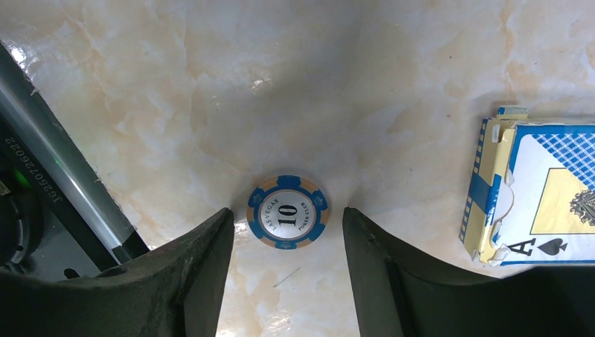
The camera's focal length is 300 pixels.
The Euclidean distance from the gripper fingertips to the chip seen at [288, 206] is 3mm.
